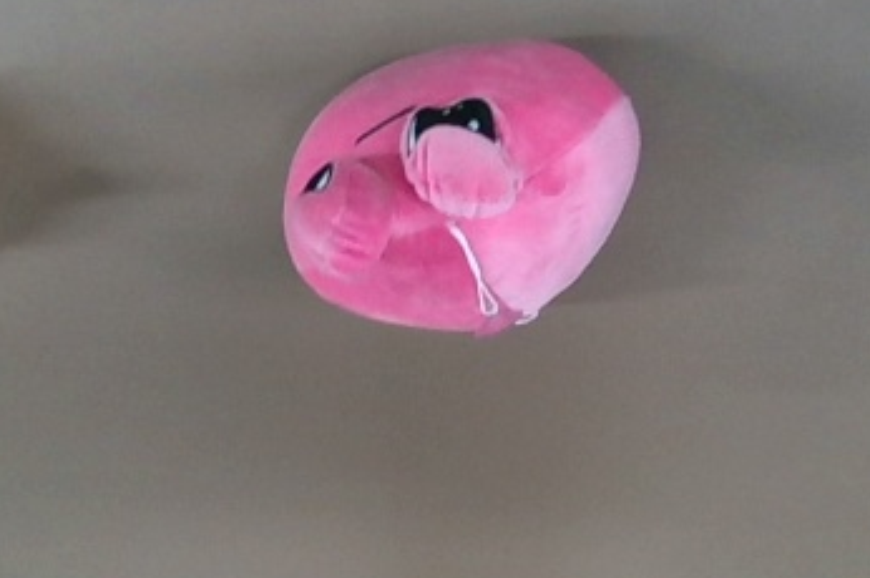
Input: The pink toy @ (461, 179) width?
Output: 0.162 metres
